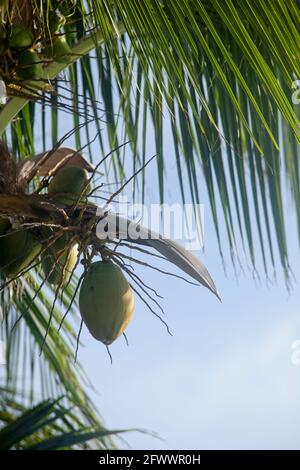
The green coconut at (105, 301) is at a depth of 385 centimetres.
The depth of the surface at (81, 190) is 419 centimetres.
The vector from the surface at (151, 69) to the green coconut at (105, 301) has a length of 67 centimetres.
